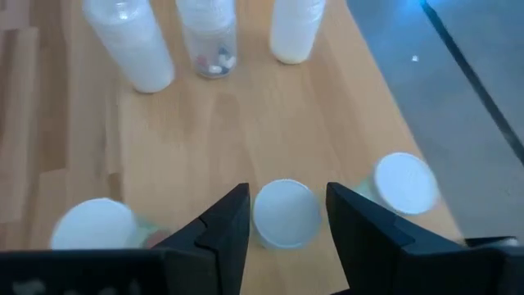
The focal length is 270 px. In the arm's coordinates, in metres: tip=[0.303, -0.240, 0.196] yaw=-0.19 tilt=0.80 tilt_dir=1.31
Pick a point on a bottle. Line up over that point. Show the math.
Bottle: pixel (120, 19)
Going straight down, the gripper lands at: (293, 192)
Error right in the picture ≈ -0.087 m
Error up in the picture ≈ 0.085 m
Picture right, in the arm's axes = (cos(yaw), sin(yaw)) = (cos(-0.19), sin(-0.19)) = (0.982, -0.189)
Picture up, in the arm's axes = (-sin(yaw), cos(yaw)) = (0.189, 0.982)
Move = error right × picture right + error up × picture up = -0.087 × (0.982, -0.189) + 0.085 × (0.189, 0.982) = (-0.069, 0.100) m
New position = tip + move = (0.303, -0.240) + (-0.069, 0.100) = (0.234, -0.140) m
Distance to move = √((-0.069)² + 0.100²) = 0.121 m
Lined up before moving (within 0.02 m)? 0.121 ≥ 0.02, so no
